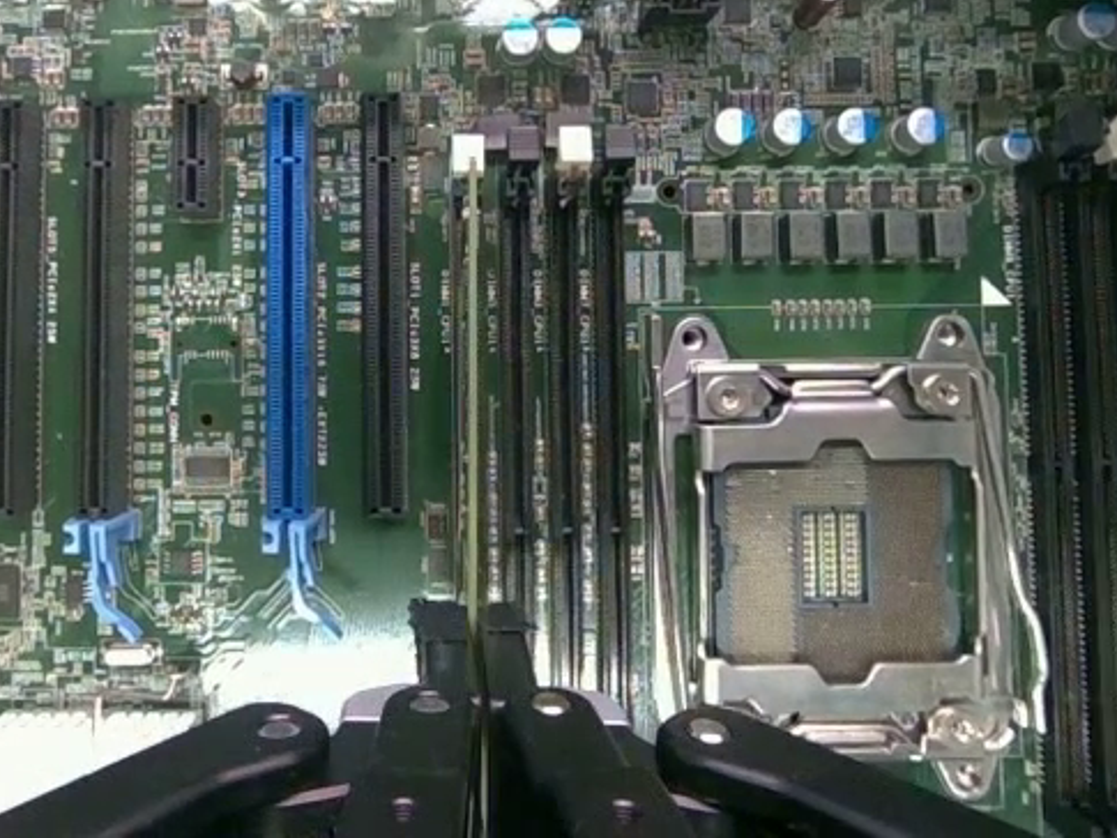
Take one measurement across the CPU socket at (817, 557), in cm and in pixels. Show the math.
Real size ~ 7.5 cm
Edge pixels: (666, 557), (1016, 557)
Size in pixels = 1016 - 666 = 350 px
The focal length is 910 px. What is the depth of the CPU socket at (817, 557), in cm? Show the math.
Depth = focal length * real size / size in pixels = 910 * 7.5 / 350 = 19.5 cm
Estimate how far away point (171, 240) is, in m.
0.20
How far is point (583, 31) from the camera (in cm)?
20.4
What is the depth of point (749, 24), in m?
0.20
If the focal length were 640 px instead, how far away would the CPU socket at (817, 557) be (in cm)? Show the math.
Depth = focal length * real size / size in pixels = 640 * 7.5 / 350 = 13.7 cm
